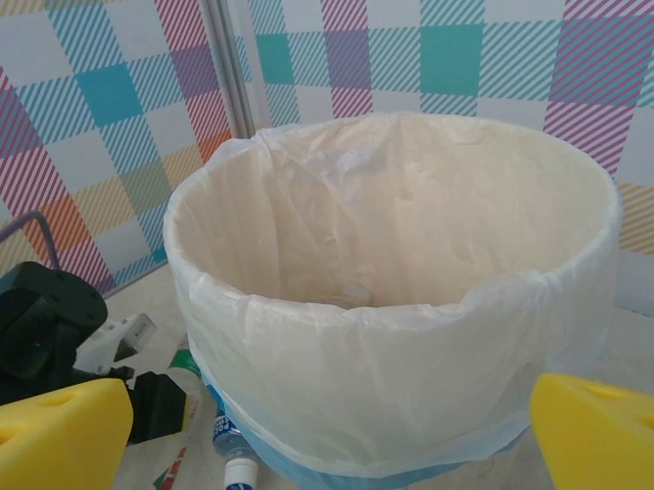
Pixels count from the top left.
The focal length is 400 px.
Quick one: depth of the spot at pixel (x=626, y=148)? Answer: The camera is 45.2 centimetres from the spot at pixel (x=626, y=148).
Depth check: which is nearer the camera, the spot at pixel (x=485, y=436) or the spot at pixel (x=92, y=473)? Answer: Should be the spot at pixel (x=92, y=473).
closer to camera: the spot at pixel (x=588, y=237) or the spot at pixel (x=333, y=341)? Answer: Should be the spot at pixel (x=333, y=341).
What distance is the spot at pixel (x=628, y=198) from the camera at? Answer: 47.4 centimetres or so.
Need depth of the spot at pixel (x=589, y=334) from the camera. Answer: About 18.7 centimetres from the camera.
